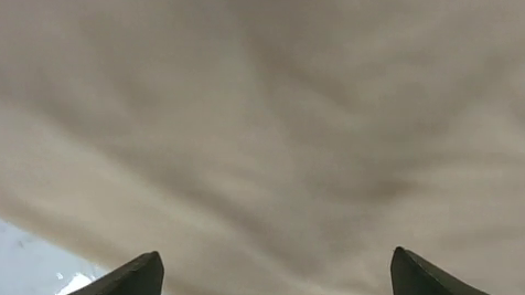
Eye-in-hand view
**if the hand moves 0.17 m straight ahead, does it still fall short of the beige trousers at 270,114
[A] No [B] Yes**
[A] No

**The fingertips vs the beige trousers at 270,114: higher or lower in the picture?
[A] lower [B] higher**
[A] lower

